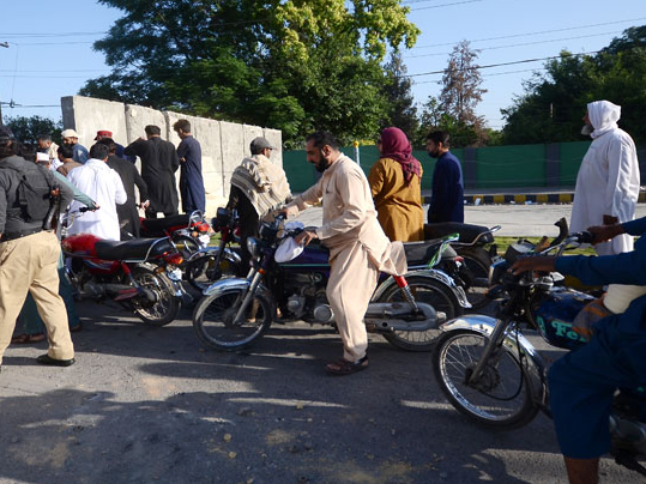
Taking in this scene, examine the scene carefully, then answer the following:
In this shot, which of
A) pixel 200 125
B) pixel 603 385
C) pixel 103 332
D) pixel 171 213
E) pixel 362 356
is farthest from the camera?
pixel 200 125

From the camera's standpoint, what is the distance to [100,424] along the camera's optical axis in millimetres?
3611

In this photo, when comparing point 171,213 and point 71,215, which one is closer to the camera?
point 71,215

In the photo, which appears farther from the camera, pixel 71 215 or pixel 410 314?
pixel 71 215

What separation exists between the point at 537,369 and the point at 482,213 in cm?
1208

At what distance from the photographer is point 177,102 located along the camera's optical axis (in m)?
29.3

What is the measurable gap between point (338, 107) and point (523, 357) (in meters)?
26.0

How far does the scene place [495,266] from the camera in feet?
10.7

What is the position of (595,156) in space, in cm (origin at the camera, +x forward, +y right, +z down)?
(532, 234, -75)

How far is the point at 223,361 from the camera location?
4730mm

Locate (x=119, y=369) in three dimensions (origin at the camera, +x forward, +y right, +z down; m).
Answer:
(4.56, -1.60, 1.00)

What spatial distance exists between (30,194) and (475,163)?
24.8 meters

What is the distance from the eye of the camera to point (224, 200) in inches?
581

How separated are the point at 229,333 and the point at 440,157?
10.7 feet

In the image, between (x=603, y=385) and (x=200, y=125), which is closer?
(x=603, y=385)

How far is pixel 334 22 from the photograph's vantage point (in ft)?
95.6

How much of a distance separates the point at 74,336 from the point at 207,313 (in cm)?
145

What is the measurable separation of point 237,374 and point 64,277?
2.19 m

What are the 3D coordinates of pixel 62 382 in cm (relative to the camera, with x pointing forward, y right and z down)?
(431, -195, 105)

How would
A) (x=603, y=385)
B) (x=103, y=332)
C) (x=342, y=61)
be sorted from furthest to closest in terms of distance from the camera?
(x=342, y=61) → (x=103, y=332) → (x=603, y=385)

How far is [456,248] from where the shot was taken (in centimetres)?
633

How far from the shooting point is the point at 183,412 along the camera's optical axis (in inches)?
149

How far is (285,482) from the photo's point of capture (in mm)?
3003
